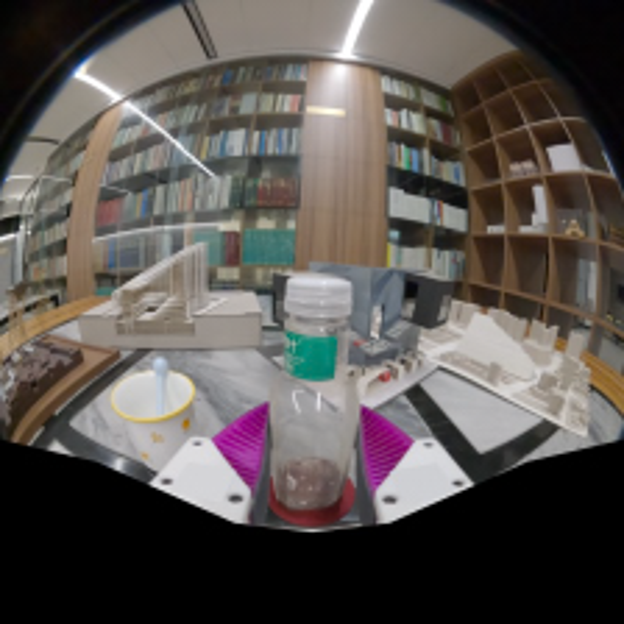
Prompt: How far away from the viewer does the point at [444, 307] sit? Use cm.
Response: 41.9 cm

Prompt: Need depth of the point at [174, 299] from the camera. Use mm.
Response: 530 mm

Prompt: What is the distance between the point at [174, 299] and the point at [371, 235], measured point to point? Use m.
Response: 1.736 m

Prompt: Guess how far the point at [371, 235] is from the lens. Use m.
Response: 1.927 m

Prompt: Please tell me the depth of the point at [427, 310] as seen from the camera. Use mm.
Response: 407 mm

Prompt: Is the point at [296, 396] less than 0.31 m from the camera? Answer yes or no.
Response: Yes

